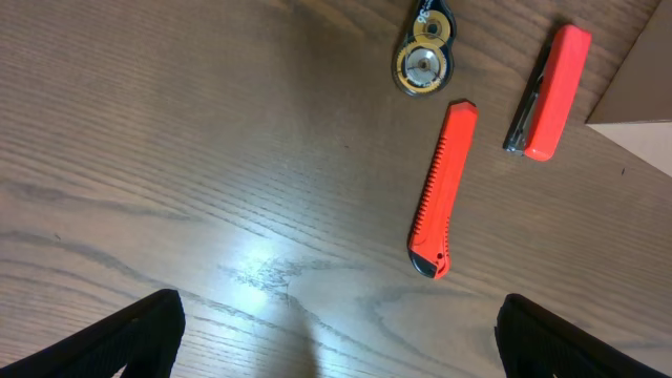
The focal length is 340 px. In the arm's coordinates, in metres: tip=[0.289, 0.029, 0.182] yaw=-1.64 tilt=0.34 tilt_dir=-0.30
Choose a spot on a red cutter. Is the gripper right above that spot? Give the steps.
Red cutter: pixel (427, 243)
Spot straight below the gripper: (317, 200)
Error right in the image ≈ 0.090 m
Error up in the image ≈ -0.033 m
Image right, in the arm's axes = (cos(yaw), sin(yaw)) = (cos(-1.64), sin(-1.64)) = (-0.069, -0.998)
Image up, in the arm's axes = (-sin(yaw), cos(yaw)) = (0.998, -0.069)
Move = error right × image right + error up × image up = 0.090 × (-0.069, -0.998) + (-0.033) × (0.998, -0.069) = (-0.039, -0.088) m
New position = tip + move = (0.289, 0.029) + (-0.039, -0.088) = (0.250, -0.059) m
Distance to move = √((-0.039)² + (-0.088)²) = 0.096 m
Lined up (within 0.02 m)? 0.096 ≥ 0.02, so no
